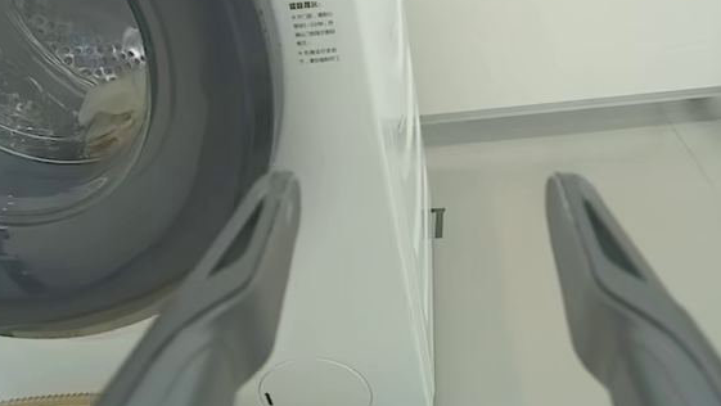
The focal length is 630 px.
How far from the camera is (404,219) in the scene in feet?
1.80

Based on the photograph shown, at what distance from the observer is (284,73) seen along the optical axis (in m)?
0.44

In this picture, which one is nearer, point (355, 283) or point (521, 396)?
point (355, 283)

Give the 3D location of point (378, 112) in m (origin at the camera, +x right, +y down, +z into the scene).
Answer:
(0.013, -0.066, 0.458)

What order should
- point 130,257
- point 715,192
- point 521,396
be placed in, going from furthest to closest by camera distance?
point 715,192 → point 521,396 → point 130,257

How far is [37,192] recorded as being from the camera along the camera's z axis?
537 mm

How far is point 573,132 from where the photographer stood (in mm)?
1195

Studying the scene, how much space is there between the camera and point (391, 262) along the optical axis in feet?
1.72

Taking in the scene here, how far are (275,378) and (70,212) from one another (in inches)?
9.22

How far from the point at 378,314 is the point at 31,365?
1.096 ft

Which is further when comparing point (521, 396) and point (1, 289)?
point (521, 396)

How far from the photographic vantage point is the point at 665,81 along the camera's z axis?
3.519 ft

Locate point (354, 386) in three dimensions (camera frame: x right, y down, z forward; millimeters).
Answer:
(-6, 174, 606)

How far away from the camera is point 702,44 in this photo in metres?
1.03

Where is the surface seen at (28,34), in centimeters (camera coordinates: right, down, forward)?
(-25.6, -13.1, 49.6)

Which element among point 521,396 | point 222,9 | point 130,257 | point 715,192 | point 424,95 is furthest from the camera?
point 424,95

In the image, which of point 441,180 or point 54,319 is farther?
point 441,180

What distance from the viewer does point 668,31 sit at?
102.7cm

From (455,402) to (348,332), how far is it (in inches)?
7.78

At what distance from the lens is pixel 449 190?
108.7 cm

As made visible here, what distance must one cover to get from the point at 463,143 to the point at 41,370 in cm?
85.2

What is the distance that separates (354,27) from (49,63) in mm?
253

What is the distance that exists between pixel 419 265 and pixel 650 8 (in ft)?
2.18
